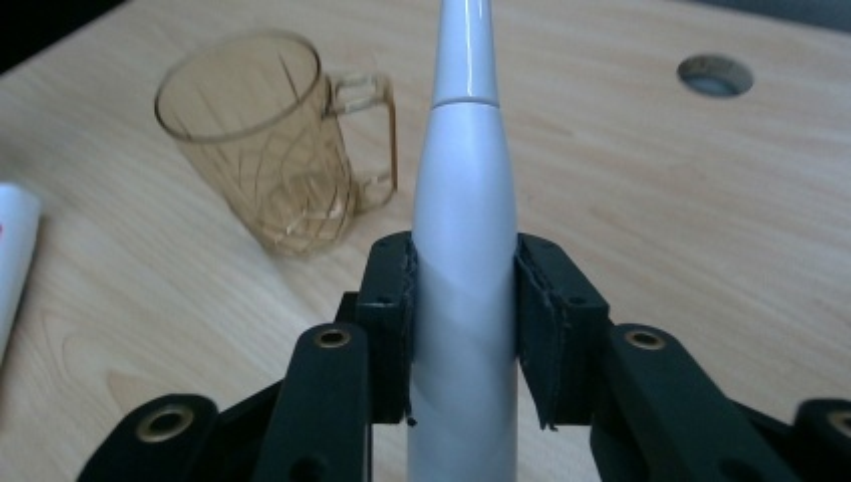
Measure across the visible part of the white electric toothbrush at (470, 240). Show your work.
Actual size ≈ 2.2 cm
Endpoints: (414, 240), (514, 241)
Apparent size = √((514 - 414)² + (241 - 240)²) = 100 px
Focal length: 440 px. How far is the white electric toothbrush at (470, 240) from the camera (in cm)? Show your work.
Distance = focal length · actual size / apparent size = 440 · 2.2 / 100 = 9.7 cm
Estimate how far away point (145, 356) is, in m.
0.238
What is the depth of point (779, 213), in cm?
24.5
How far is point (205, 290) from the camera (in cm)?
25.8
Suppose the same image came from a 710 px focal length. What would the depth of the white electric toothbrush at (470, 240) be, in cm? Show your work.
Distance = focal length · actual size / apparent size = 710 · 2.2 / 100 = 15.6 cm
